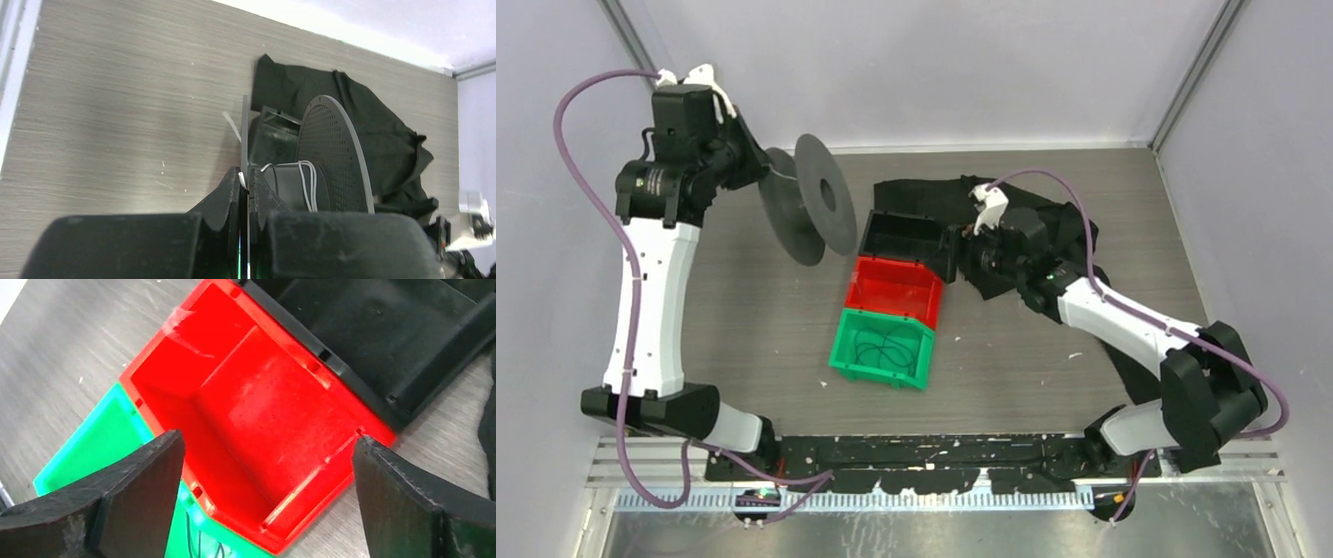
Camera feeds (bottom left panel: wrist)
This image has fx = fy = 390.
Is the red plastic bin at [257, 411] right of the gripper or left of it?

left

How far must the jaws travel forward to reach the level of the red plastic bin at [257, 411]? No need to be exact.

13 centimetres

